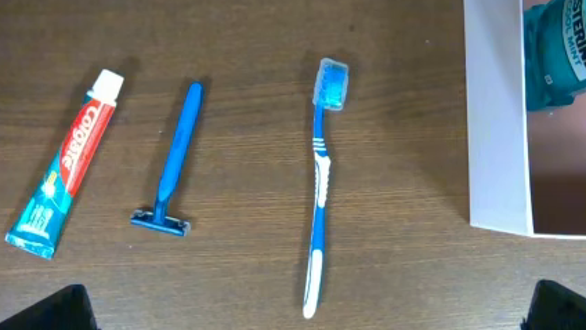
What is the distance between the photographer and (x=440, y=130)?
1.114 feet

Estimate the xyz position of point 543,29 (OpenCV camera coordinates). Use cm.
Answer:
(16.1, -8.7, 27.6)

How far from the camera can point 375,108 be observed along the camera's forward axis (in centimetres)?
34.3

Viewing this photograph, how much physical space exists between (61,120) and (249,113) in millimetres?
144

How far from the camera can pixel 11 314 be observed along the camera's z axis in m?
0.340

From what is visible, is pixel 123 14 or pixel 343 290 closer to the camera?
pixel 343 290

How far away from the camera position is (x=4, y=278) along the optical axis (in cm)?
34.2

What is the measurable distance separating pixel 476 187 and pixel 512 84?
90 mm

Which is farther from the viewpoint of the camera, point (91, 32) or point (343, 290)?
point (91, 32)

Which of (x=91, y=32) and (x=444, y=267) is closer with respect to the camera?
(x=444, y=267)

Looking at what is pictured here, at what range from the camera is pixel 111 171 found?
0.346 meters

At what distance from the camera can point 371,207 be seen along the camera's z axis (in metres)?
0.337

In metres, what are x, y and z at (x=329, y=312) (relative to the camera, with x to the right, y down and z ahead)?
(0.027, 0.108, 0.332)

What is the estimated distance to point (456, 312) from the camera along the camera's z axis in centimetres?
32.9

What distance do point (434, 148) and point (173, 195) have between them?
0.659 feet

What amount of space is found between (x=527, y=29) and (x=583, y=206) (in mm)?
142

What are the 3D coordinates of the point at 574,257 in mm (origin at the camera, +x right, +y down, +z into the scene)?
(212, 70, 329)

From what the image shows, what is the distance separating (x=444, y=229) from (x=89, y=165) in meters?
0.272

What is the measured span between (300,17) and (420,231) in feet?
0.623

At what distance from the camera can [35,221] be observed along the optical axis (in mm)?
331

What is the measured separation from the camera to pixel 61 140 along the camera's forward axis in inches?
13.73
